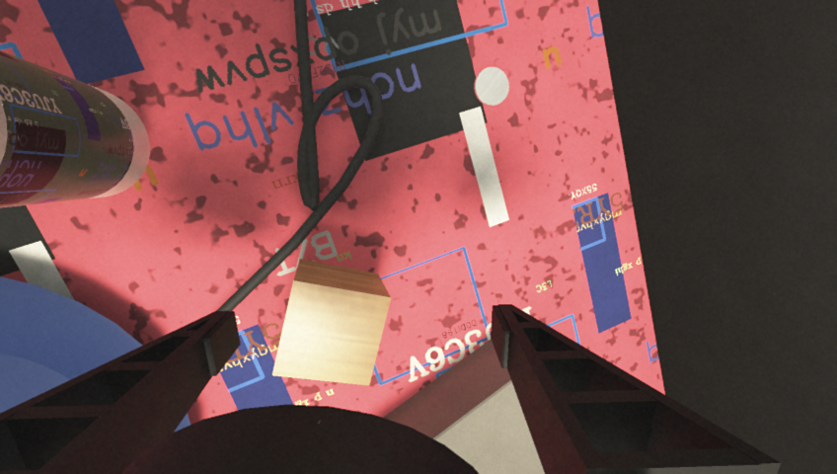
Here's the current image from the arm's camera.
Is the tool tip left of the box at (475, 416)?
Yep
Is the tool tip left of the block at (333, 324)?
Nope
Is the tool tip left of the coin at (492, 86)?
Yep
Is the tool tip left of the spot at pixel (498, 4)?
Yep
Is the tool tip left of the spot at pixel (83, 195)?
Nope
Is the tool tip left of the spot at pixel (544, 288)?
Yep
